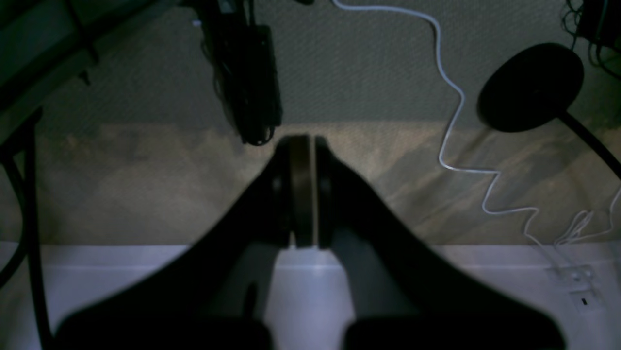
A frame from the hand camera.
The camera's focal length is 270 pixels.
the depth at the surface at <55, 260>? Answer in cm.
Around 84.9 centimetres.
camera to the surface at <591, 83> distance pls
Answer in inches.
Close to 21.9 inches.
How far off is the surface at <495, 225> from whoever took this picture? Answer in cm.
It's 85.9 centimetres away.
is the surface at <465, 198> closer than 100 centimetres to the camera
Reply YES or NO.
YES.
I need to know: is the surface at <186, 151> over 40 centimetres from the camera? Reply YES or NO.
YES.
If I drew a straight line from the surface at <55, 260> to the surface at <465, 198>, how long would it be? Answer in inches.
They're about 51.0 inches apart.
